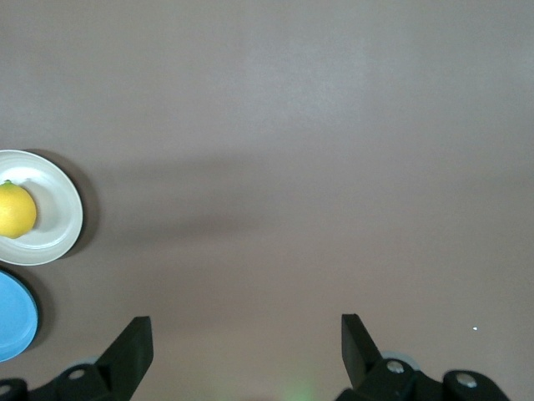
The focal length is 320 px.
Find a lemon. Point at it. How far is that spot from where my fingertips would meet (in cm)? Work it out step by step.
Where the fingertips would meet: pixel (247, 319), depth ≈ 16.4 cm
Lemon: pixel (15, 210), depth ≈ 49.2 cm
Ahead = object depth - fingertip depth = 49.2 - 16.4 = 32.8 cm
Right of the fingertips ≈ -38.0 cm
Down from the fingertips ≈ -4.7 cm
Straight-line distance = √(ahead² + right² + down²) = √(32.8² + (-38.0)² + (-4.7)²) = 50.4 cm
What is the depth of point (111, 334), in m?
0.622
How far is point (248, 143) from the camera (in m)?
0.546
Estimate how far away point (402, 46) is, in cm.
52.1
